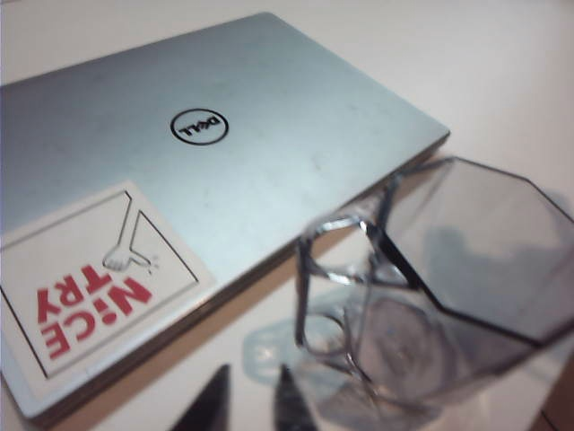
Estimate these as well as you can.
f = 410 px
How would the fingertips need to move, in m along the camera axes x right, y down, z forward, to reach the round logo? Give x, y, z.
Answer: (-0.059, -0.103, 0.196)
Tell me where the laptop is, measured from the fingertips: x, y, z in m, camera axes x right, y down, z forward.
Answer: (-0.072, -0.071, 0.168)
